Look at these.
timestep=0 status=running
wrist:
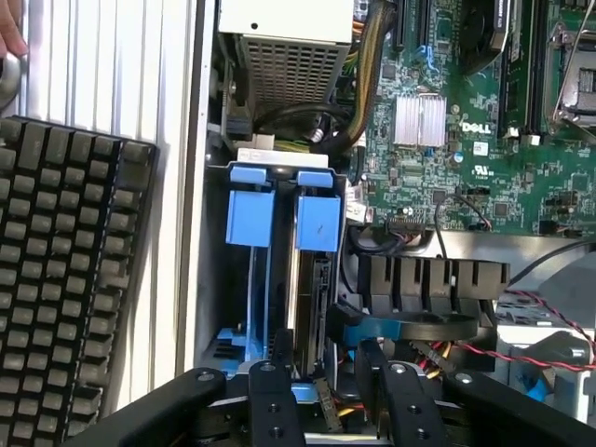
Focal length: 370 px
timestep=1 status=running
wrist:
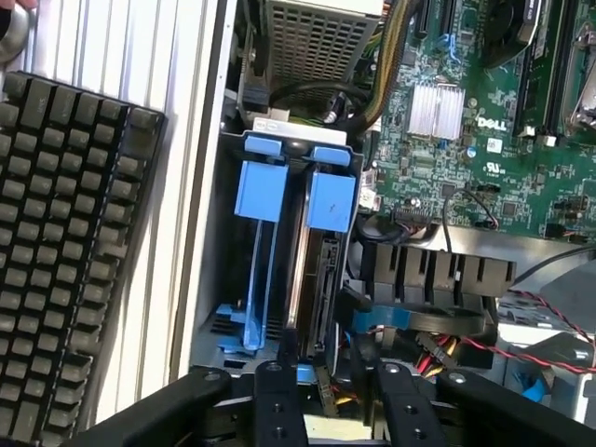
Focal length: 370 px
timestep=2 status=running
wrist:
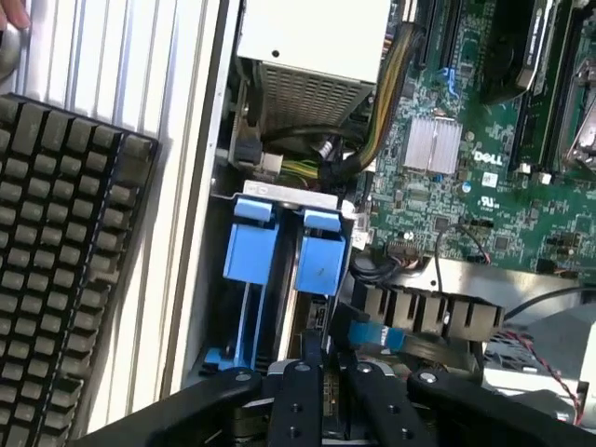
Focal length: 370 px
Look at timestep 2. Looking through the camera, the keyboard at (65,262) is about 29 centimetres away.
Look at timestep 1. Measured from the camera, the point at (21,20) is 31 centimetres away.
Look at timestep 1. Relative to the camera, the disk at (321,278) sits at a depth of 18 centimetres.
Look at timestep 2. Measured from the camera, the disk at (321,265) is 18 centimetres away.
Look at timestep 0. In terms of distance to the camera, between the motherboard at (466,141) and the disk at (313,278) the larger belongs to the motherboard.
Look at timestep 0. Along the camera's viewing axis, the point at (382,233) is 32 centimetres out.
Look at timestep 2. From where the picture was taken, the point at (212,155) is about 16 centimetres away.
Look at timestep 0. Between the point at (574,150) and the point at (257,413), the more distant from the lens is the point at (574,150).
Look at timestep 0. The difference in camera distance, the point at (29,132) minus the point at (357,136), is 4 centimetres.
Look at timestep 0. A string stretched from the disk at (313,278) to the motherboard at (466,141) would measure 22 centimetres.
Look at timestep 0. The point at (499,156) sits 33 centimetres from the camera.
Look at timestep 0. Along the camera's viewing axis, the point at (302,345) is 19 centimetres out.
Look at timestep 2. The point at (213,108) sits 15 centimetres from the camera.
